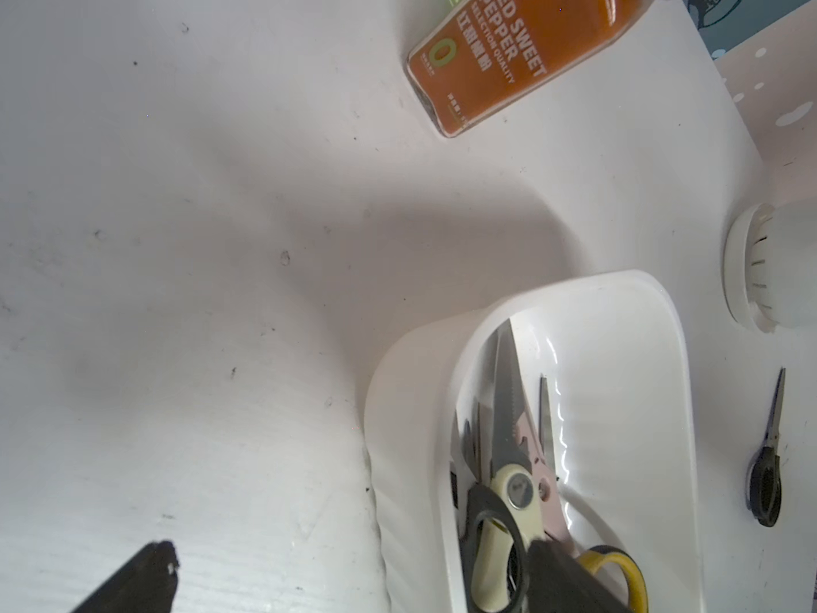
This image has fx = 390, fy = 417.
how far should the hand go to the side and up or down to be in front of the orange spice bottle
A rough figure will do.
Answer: right by 6 centimeters / up by 11 centimeters
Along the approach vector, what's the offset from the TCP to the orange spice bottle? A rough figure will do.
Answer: 12 centimeters
